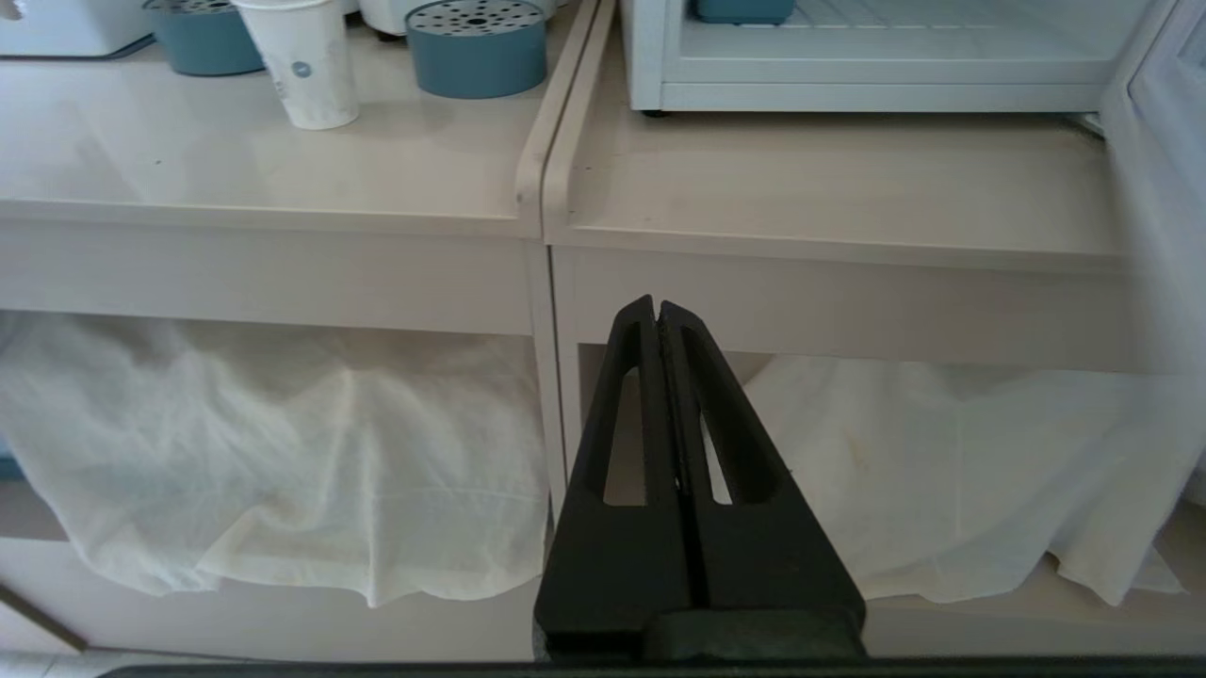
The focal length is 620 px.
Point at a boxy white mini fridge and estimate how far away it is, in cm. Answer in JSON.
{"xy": [849, 79], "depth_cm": 44.8}
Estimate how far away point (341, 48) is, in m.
0.446
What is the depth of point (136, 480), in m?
0.758
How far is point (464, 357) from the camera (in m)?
0.697
